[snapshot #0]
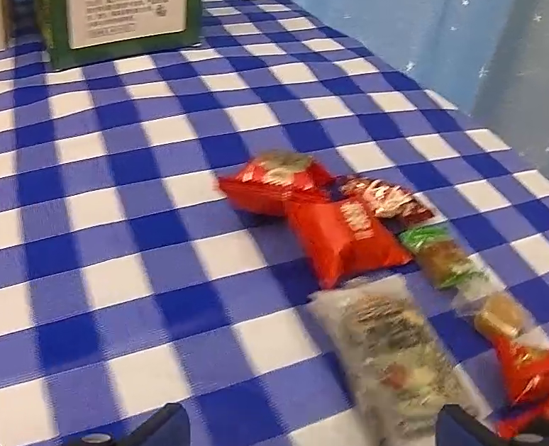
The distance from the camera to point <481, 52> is 88 centimeters.
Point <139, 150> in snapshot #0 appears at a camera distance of 31 centimeters.
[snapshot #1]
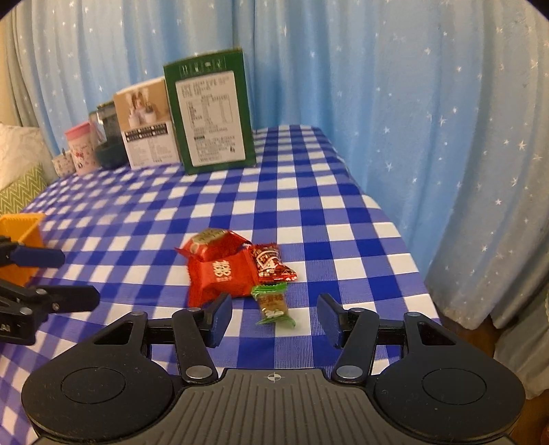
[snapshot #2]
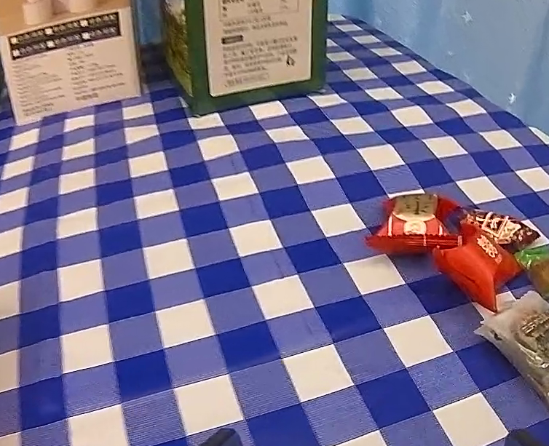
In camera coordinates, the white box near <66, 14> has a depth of 46 centimeters.
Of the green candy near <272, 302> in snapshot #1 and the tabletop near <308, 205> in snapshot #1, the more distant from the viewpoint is the tabletop.
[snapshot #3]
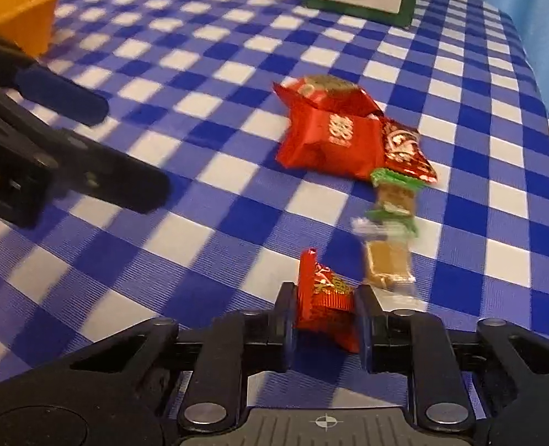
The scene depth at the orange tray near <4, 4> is 37 centimeters.
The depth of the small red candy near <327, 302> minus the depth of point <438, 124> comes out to -15 centimeters.
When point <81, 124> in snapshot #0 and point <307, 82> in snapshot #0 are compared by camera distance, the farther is point <307, 82> in snapshot #0.
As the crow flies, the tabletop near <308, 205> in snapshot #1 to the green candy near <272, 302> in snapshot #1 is 16 centimeters.
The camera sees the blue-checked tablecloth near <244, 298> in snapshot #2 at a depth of 30 centimeters.
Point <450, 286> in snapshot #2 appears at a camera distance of 30 centimeters.
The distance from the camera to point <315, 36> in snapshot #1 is 51 centimeters.
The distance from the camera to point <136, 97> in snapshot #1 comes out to 41 centimeters.
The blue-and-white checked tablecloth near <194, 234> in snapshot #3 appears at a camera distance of 21 centimeters.
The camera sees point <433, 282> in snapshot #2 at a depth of 30 centimeters.
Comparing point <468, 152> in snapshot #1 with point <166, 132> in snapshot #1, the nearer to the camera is point <166, 132> in snapshot #1.
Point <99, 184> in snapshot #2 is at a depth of 39 centimeters.
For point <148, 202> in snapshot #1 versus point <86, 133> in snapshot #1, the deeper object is point <86, 133> in snapshot #1.
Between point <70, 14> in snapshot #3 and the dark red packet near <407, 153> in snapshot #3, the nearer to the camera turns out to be the dark red packet near <407, 153> in snapshot #3.
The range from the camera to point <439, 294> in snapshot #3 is 19 centimeters.
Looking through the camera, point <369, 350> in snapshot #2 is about 27 centimeters away.
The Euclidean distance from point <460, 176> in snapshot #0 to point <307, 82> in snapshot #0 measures 14 centimeters.
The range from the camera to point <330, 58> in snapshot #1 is 54 centimeters.
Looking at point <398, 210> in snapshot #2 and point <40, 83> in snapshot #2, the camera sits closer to point <398, 210> in snapshot #2.
